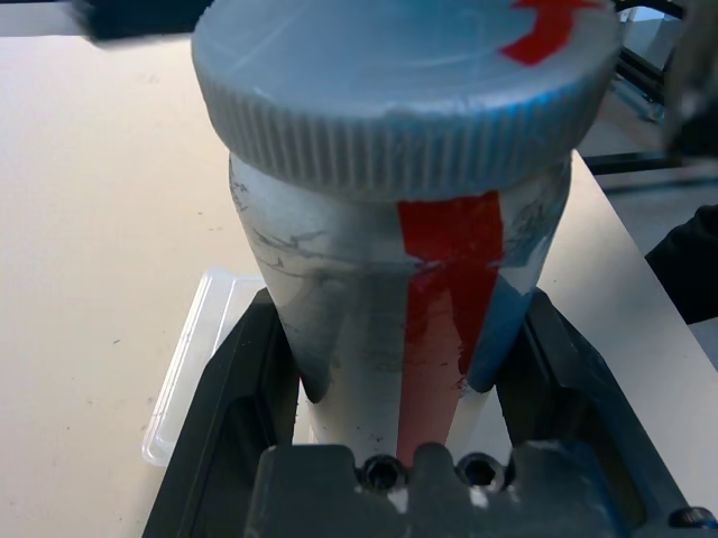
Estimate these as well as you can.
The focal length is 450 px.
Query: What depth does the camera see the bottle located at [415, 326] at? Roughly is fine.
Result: 70mm
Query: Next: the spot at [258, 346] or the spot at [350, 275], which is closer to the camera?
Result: The spot at [350, 275]
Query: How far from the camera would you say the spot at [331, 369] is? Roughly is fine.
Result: 85mm
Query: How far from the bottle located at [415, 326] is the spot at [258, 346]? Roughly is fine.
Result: 37mm
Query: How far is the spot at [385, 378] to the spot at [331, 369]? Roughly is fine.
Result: 11mm
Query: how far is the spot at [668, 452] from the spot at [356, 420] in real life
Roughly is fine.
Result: 179mm
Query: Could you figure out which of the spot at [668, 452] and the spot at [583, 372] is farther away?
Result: The spot at [668, 452]
